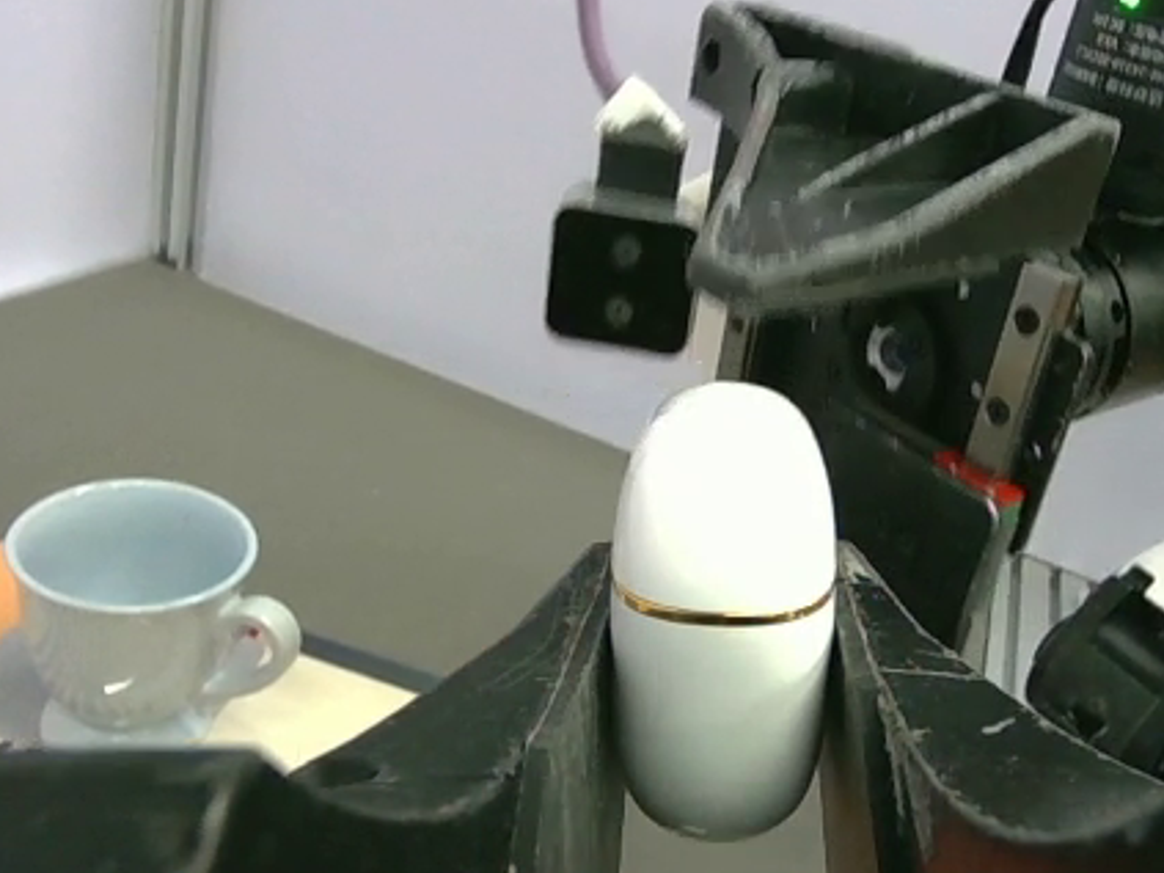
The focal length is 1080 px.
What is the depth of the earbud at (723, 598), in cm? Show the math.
Real size ≈ 4.9 cm
Endpoints: (723, 384), (723, 838)
Size in pixels = 838 − 384 = 454 px
Distance = focal length × real size ÷ size in pixels = 1080 × 4.9 ÷ 454 = 11.7 cm
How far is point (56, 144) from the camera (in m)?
0.768
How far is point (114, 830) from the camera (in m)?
0.033
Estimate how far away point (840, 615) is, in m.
0.117
